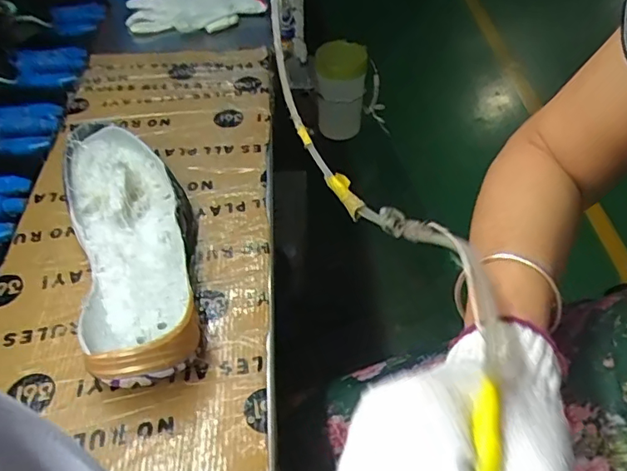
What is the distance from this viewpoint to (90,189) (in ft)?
1.574

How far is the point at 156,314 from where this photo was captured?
405 millimetres

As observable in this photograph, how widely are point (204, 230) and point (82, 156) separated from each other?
5.04 inches

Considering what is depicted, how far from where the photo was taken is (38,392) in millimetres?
386

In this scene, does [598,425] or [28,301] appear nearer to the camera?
[598,425]

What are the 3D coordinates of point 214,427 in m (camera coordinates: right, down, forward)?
(-0.068, 0.132, 0.371)

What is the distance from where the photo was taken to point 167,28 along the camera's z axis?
0.752m

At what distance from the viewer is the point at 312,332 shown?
1345 mm

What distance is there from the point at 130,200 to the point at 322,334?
93.3cm

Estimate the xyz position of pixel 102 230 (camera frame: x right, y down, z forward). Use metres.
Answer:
(-0.176, -0.005, 0.449)

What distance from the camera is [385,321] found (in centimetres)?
139.6

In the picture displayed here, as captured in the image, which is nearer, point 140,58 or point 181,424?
point 181,424

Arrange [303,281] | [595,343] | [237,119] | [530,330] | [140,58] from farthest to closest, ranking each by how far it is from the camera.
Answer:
[303,281] → [140,58] → [237,119] → [595,343] → [530,330]

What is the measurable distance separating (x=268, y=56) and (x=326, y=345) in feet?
2.810

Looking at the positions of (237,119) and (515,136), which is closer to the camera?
(515,136)

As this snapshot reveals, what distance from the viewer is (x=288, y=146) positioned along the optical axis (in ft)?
2.715

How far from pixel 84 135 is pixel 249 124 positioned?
0.178 metres

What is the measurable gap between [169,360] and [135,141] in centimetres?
23.9

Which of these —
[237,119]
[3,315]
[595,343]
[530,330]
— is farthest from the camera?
[237,119]

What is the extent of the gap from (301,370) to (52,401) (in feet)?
3.332

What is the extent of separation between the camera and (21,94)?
715 millimetres

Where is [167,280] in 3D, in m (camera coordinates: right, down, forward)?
(-0.116, 0.036, 0.427)

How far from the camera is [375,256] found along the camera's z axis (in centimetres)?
131.8
